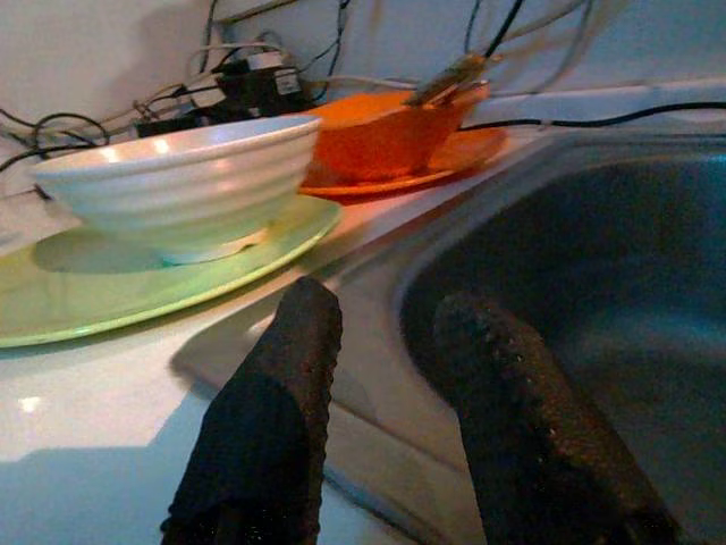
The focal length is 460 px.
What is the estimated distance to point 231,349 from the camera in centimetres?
17.5

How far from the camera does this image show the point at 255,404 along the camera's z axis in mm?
65

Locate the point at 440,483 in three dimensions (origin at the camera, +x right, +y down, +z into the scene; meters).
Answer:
(0.018, 0.048, 0.100)

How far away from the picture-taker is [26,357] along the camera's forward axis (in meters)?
0.20

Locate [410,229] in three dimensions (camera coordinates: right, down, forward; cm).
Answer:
(3.2, -2.4, 28.3)

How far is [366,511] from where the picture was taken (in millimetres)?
102

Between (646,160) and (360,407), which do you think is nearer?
(360,407)

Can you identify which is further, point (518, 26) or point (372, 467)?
point (518, 26)

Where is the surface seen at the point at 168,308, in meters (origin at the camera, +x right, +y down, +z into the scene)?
(-0.086, 0.018, 0.204)

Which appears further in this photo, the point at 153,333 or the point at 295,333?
the point at 153,333

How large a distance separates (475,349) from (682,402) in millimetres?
352

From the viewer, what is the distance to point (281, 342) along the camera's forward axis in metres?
0.08

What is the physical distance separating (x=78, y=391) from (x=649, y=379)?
0.39 meters

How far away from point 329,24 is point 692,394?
60.0 cm

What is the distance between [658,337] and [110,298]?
0.41m

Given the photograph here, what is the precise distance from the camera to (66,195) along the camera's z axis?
205 mm

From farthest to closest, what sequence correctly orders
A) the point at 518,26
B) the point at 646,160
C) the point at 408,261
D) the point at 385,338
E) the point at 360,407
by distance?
the point at 518,26
the point at 646,160
the point at 408,261
the point at 385,338
the point at 360,407

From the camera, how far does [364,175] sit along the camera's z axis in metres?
0.36

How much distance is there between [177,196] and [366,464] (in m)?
0.16

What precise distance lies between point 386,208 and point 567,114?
265 millimetres

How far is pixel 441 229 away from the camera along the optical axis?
0.28 m

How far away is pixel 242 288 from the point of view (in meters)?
0.23

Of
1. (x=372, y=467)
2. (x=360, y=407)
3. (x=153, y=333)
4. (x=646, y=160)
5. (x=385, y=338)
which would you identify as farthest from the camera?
(x=646, y=160)
